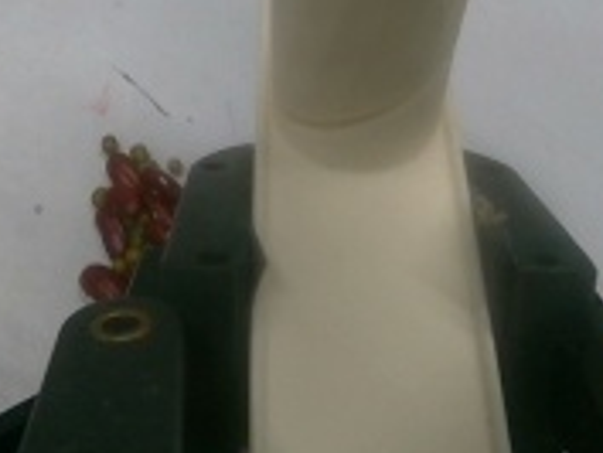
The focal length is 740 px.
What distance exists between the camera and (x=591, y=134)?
0.224 meters

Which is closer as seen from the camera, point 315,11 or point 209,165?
point 315,11

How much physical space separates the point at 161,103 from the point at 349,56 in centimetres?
13.0

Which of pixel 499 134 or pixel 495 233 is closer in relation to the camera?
pixel 495 233

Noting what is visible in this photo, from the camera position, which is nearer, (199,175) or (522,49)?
(199,175)

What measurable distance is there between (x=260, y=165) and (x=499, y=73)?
157mm

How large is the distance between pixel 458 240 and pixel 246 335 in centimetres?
2.8

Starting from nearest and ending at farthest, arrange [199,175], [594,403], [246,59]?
1. [594,403]
2. [199,175]
3. [246,59]

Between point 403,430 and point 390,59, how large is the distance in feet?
0.141

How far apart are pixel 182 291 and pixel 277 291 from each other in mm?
12

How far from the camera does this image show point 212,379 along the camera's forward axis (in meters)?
0.080

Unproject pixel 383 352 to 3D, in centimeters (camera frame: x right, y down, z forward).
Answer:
(0.9, 1.4, 8.2)

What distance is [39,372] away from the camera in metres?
0.165

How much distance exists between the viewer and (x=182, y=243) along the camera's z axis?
85 mm

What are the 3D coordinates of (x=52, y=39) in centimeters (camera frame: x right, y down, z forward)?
(-7.5, -5.6, 21.8)

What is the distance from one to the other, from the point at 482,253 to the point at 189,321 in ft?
0.118

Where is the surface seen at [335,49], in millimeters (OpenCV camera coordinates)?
(4, -21, 88)

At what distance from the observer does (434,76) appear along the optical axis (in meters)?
0.096

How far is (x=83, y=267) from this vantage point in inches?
7.06

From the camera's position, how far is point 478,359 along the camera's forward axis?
81 millimetres

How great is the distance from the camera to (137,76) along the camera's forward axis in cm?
21.4

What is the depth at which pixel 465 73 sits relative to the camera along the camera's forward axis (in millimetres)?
231

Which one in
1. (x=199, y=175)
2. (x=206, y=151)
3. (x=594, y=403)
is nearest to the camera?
(x=594, y=403)
